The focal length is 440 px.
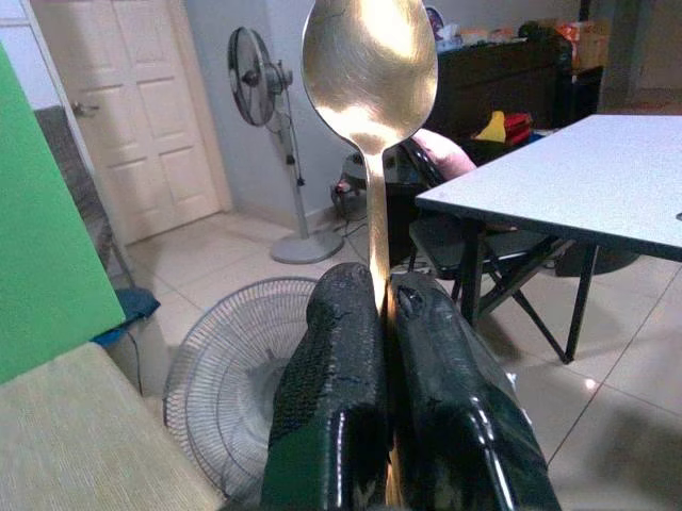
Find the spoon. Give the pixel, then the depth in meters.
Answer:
(370, 64), 0.117 meters

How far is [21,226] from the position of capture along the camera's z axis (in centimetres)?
33.2

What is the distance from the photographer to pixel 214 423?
0.72 meters

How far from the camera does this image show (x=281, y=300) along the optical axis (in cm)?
81.8

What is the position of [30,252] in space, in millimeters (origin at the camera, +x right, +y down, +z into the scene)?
(-249, -4, 340)

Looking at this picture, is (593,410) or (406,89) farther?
(593,410)

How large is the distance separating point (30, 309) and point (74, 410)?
90 mm

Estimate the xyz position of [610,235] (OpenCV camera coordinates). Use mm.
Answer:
(306, -25, 490)

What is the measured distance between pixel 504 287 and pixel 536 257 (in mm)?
89

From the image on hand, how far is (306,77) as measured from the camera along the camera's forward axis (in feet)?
0.38

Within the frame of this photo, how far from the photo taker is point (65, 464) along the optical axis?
29.3 cm

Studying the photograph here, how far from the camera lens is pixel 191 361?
72.9 cm

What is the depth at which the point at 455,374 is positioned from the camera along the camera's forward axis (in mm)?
60

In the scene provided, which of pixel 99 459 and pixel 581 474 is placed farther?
pixel 581 474

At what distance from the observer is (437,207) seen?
2.184ft

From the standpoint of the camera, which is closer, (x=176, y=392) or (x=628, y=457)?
(x=176, y=392)

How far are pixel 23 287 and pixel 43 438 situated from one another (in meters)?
0.12

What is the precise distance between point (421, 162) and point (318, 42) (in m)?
0.92
